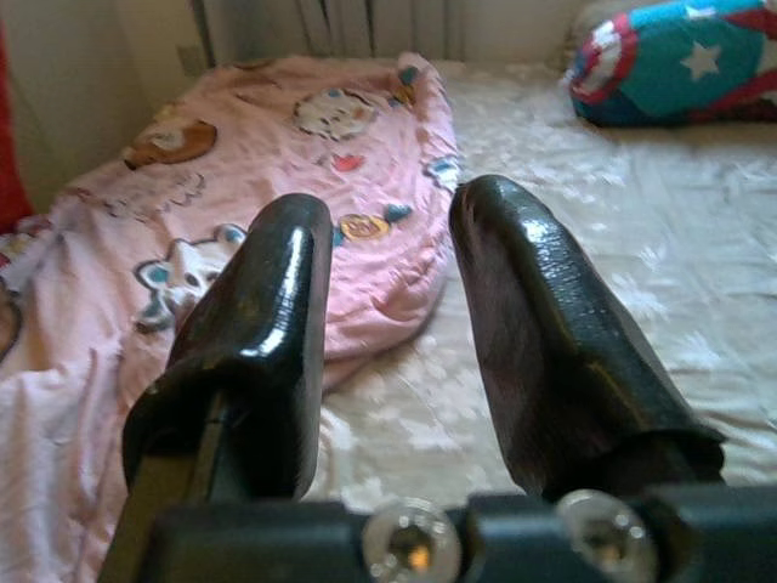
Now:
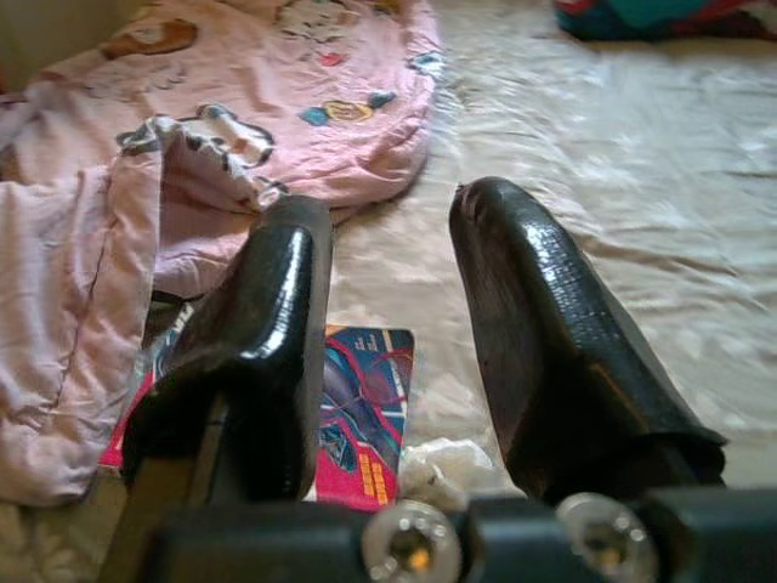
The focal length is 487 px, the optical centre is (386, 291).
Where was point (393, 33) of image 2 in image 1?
[410, 128]
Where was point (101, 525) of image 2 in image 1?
out of view
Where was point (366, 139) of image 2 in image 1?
[381, 262]
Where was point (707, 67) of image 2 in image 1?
[729, 158]
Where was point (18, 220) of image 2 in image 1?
[28, 423]
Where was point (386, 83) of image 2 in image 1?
[402, 191]
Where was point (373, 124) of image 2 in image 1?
[388, 242]
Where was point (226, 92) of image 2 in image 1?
[241, 208]
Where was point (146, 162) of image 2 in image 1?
[157, 342]
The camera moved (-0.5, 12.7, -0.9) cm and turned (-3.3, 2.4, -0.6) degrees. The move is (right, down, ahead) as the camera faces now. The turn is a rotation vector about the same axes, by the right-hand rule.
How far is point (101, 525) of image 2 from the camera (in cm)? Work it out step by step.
Same point in image 1: out of view, so can't triangulate
Depth ~ 31.4 cm
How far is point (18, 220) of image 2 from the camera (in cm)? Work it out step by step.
Same point in image 1: (28, 423)
Lens distortion: small
Without the rotation = (28, 423) rotated by (3.3, -2.4, 0.6) degrees = (0, 393)
Shift in y = 393 - 220 = 173 px
Pixels from centre = 393 - 291 = 102 px
Depth = (focal length * move down - pixels from centre * move ahead) / shift = (487 * 12.7 - 102 * (-0.9)) / 173 = (6184.9 - (-91.8)) / 173 = 6276.7 / 173 = 36.3 cm
